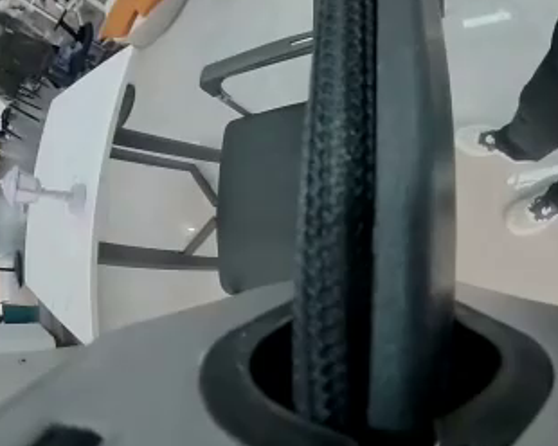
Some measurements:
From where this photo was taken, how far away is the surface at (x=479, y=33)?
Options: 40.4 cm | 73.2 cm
73.2 cm
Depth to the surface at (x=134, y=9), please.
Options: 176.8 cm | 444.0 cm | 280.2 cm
176.8 cm
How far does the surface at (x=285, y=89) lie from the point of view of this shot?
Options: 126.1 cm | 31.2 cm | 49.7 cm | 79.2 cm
126.1 cm
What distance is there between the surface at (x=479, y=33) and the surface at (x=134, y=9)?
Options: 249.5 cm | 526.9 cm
249.5 cm
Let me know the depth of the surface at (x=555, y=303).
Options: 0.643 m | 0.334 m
0.643 m
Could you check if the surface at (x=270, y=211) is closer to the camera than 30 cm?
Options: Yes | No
No
